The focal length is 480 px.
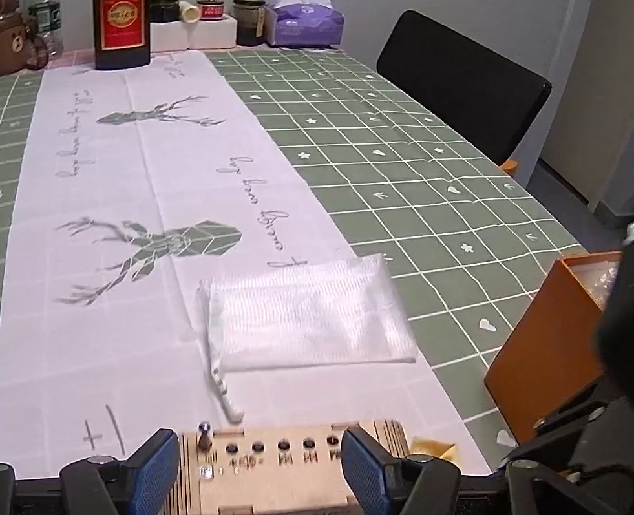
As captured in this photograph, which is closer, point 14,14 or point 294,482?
point 294,482

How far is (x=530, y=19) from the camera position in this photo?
1.206 m

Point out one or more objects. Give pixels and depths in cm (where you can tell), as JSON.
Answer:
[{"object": "wooden box", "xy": [264, 486], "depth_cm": 17.6}, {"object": "white mesh drawstring pouch", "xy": [309, 312]}, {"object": "purple tissue pack", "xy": [304, 21], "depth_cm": 90.6}]

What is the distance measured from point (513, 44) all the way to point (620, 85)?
133.5 centimetres

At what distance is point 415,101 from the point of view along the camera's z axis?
0.781 meters

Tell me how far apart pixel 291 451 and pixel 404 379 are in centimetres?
15.3

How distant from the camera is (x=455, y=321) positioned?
0.380 m

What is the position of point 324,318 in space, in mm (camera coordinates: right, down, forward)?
(5, 45, 357)

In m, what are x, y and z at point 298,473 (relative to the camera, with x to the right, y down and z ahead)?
(-0.006, 0.088, 0.183)

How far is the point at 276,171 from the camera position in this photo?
1.695 ft

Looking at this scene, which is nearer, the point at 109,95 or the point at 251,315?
the point at 251,315

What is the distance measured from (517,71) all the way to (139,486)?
75.8 centimetres

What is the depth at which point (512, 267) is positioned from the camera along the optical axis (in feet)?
1.498

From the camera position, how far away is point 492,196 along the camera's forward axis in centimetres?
55.8

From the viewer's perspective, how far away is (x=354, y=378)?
1.044 feet

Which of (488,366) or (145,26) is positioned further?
(145,26)

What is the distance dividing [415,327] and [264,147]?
0.976 ft

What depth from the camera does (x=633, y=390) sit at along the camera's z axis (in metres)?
0.097
